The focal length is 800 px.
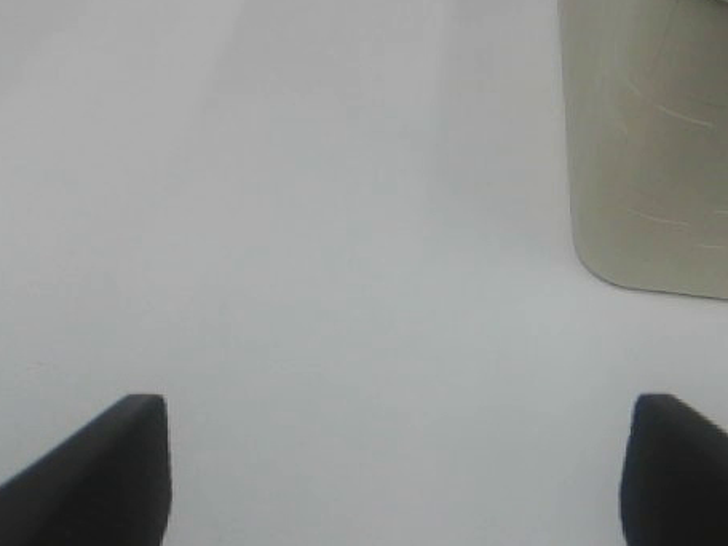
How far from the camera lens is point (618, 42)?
36.1 cm

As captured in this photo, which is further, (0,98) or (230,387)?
(0,98)

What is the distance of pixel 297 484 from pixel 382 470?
0.039 meters

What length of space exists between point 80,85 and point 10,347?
200 millimetres

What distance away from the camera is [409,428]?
38.7 cm

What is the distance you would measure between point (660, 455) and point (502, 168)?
402 mm

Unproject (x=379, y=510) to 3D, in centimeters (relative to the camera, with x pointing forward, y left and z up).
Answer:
(36.3, -0.7, -10.6)

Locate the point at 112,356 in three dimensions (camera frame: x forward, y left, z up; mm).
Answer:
(408, 125, -42)

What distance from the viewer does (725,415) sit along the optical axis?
0.394 meters

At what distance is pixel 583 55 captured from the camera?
0.460 meters

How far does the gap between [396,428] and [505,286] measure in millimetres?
106

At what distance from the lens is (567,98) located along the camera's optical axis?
52.0 centimetres

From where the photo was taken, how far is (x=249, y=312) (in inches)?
16.78

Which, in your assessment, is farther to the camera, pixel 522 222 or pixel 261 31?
pixel 261 31

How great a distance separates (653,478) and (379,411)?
28.8cm

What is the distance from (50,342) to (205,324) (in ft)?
0.248

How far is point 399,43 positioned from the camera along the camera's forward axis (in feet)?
1.866

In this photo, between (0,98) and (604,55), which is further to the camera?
(0,98)

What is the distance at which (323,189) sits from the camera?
0.481m

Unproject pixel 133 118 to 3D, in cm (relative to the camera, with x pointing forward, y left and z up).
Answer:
(51.3, 14.6, 9.8)

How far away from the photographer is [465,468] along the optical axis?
1.230 ft
